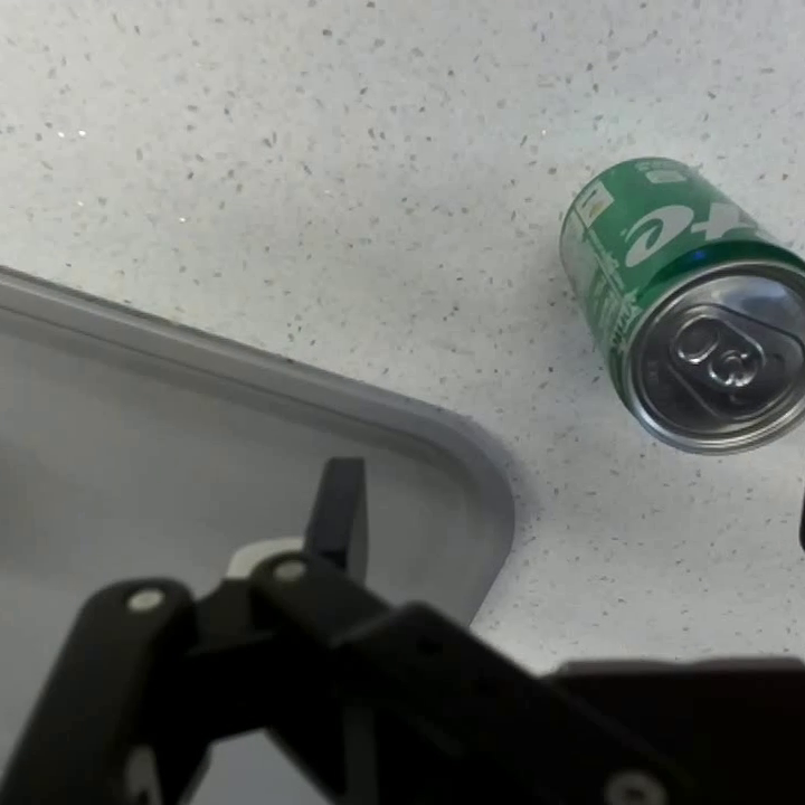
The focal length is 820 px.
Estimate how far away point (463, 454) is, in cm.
32.0
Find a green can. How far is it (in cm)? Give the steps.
Position in the image: (710, 314)
Endpoints: (614, 383), (765, 232)
Size in the image = √((765 − 614)² + (383 − 232)²) = 214 px
Physical size ≈ 5.1 cm
Depth = focal length × physical size ÷ size in the image = 820 × 5.1 ÷ 214 = 19.5 cm
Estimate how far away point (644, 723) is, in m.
0.09
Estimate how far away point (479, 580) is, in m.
0.35
